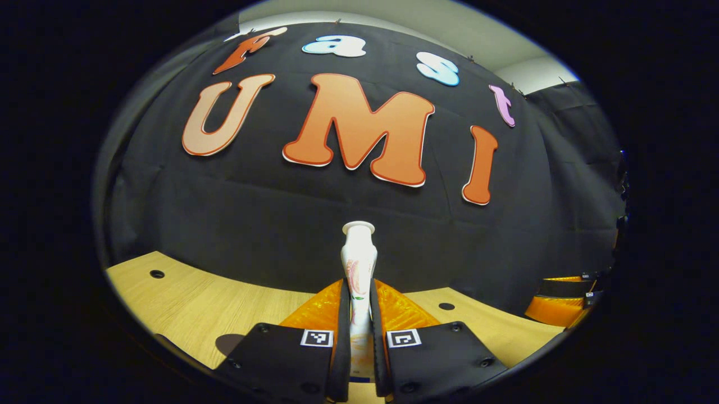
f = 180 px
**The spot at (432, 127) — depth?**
It's about 49.1 cm away.

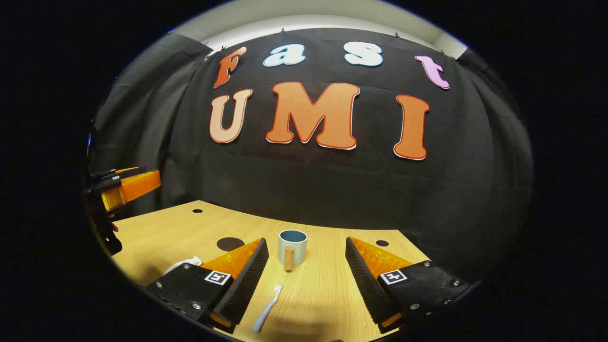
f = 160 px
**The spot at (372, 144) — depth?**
It's about 54.1 cm away.

